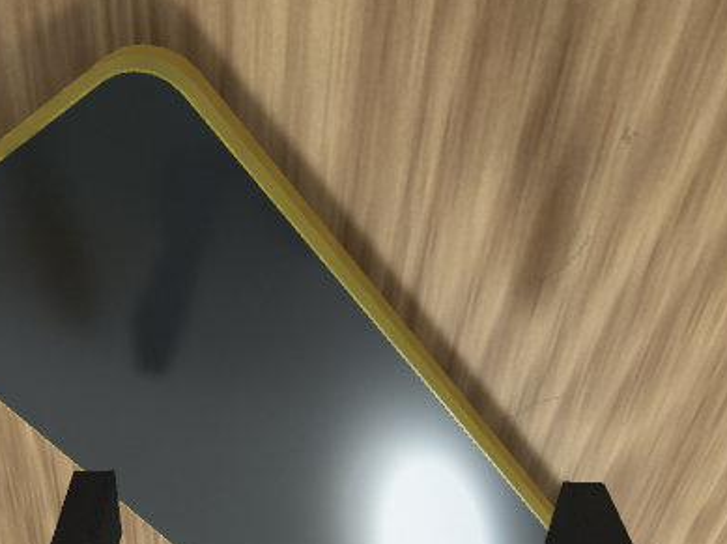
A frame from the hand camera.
Question: How far into the scene is the phone @ 221,367, counting from the camera? (in centimetres) Answer in a sentence.
Answer: The estimated depth of the phone @ 221,367 from the camera is 13.5 centimeters.

Question: Ranking the spot at 251,363 and the spot at 253,171 by distance from the camera, which comes out farther? Answer in a sentence.
Answer: As for the spot at 251,363 and the spot at 253,171, the farther away is the spot at 251,363.

Question: quick q: the spot at 339,109 under 24 centimeters from the cam? (Y/N)
Answer: Y

Question: How far away does the spot at 107,23 sit from the point where this was shot? (in centimetres) Answer in a sentence.
Answer: The spot at 107,23 has a depth from the camera of 10.7 centimeters.

Question: Give me the direct distance from the phone @ 221,367 to the spot at 107,23. (in centimetres) Answer in a sentence.
Answer: Measured point to point, the phone @ 221,367 and the spot at 107,23 are 6.3 centimeters apart.

